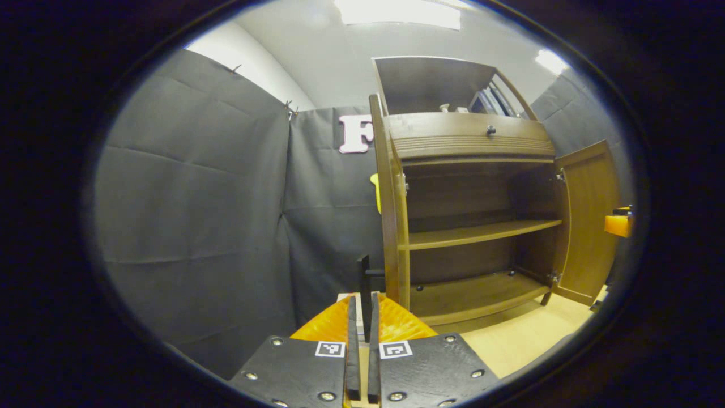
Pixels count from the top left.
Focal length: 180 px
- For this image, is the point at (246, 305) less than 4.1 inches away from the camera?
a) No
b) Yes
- a
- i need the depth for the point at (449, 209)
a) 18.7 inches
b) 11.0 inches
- b
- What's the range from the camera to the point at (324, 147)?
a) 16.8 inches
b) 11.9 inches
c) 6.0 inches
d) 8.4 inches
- a
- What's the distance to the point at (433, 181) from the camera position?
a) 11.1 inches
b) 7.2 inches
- a
